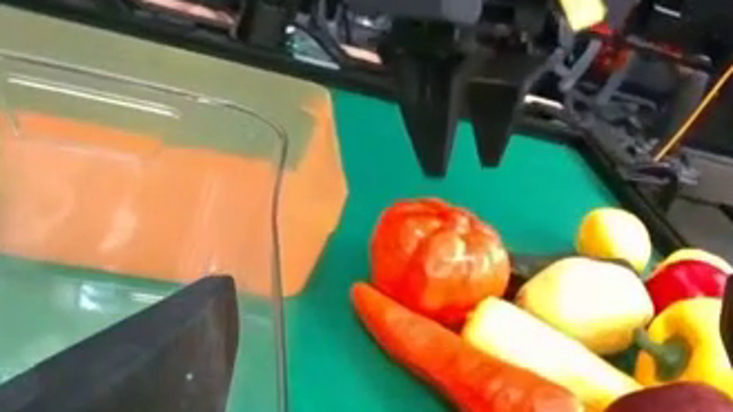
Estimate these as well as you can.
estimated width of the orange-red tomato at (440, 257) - 80 millimetres
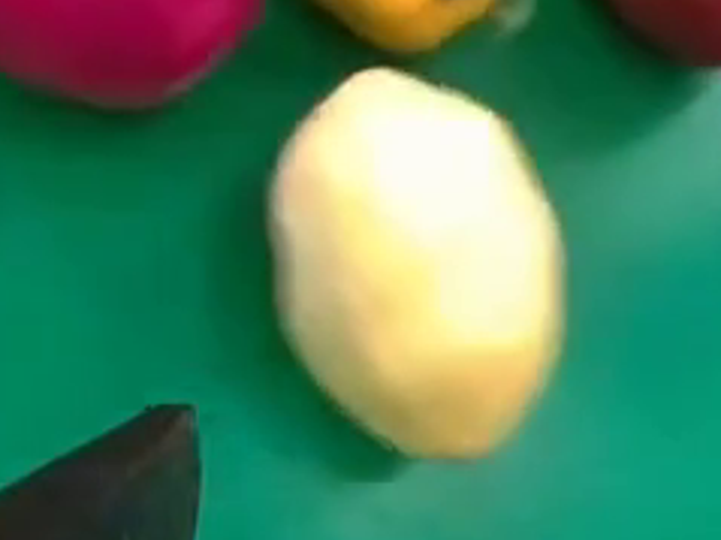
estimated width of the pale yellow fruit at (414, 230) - 59 millimetres
